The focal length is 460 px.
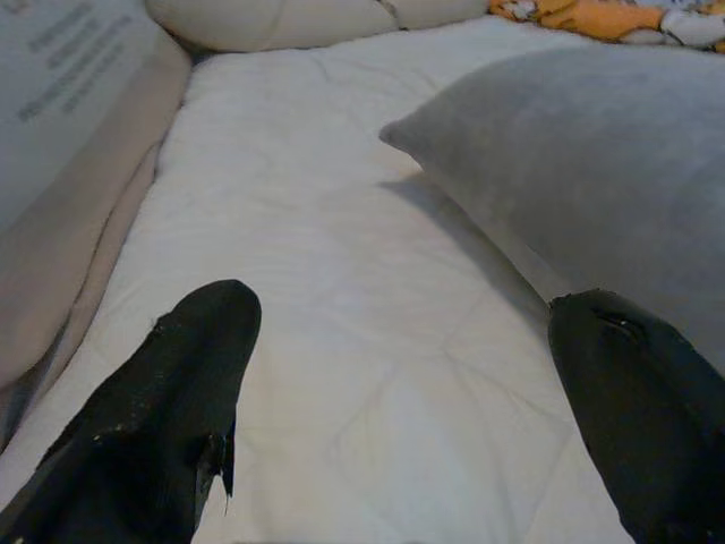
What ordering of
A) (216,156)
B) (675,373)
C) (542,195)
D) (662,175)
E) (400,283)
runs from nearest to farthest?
1. (675,373)
2. (662,175)
3. (542,195)
4. (400,283)
5. (216,156)

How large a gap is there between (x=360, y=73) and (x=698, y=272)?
0.722 meters

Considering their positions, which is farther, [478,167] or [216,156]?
[216,156]

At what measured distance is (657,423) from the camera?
6.7 centimetres

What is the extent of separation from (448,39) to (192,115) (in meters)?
0.549

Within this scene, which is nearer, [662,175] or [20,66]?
[662,175]

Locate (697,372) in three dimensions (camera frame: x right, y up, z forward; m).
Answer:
(0.048, -0.013, 0.066)

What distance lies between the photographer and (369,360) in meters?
0.324

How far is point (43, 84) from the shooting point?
1.536 feet

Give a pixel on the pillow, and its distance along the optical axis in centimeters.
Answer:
[589,183], 27.2 centimeters

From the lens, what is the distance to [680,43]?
81.8cm

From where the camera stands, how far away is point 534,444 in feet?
0.870

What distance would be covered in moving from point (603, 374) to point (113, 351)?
360 mm

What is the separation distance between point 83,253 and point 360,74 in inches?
22.56

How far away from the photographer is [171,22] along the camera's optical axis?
0.908 m

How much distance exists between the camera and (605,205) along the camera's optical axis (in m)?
0.261

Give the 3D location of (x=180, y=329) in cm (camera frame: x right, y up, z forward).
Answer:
(-3.1, -0.8, 7.7)

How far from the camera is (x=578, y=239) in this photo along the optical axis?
274 mm
